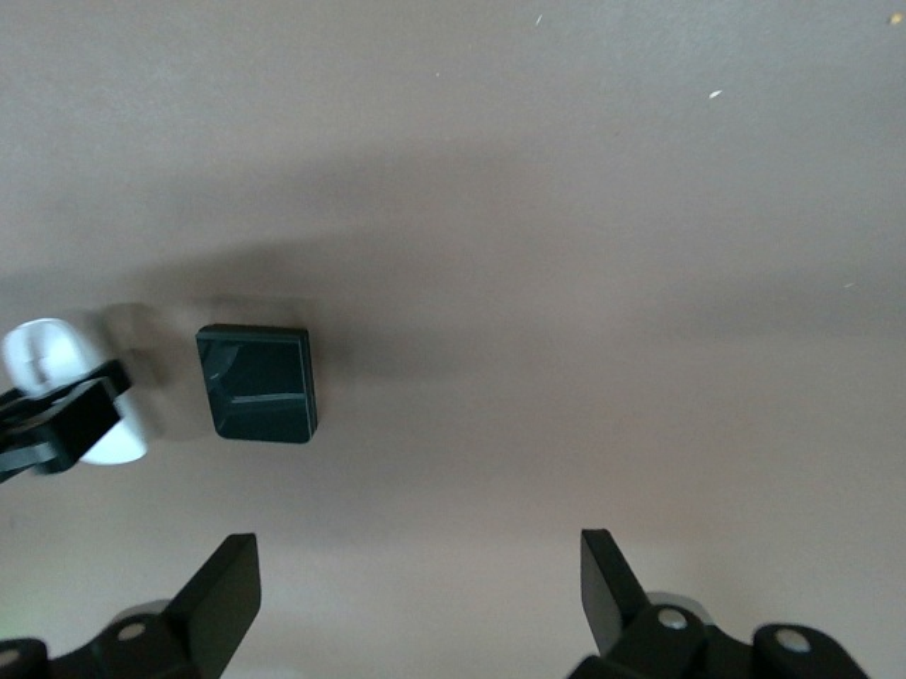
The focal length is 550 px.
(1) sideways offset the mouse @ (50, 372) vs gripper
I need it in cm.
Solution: Left by 25.2cm.
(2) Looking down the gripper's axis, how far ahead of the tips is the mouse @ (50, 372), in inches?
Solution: About 7.7in.
